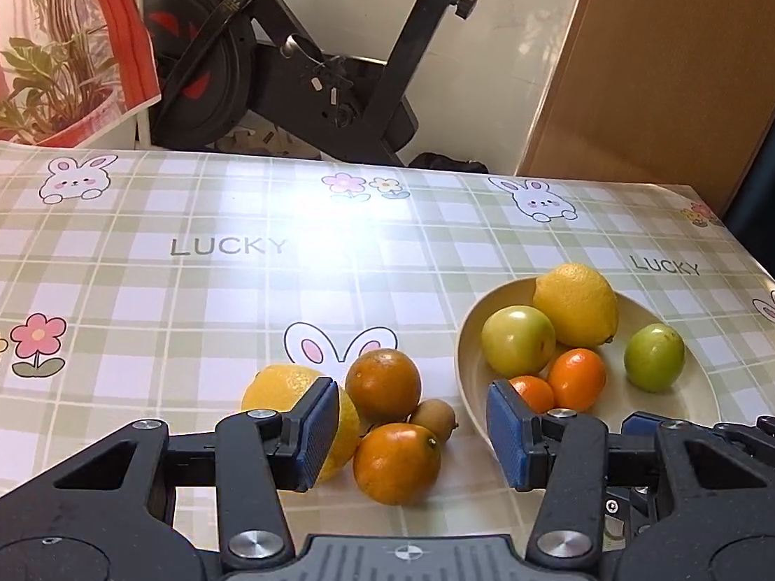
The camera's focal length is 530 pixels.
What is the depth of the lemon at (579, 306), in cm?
35.9
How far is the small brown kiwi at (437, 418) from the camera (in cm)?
29.6
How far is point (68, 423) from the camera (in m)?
0.238
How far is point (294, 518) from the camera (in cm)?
23.6
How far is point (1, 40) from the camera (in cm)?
64.9
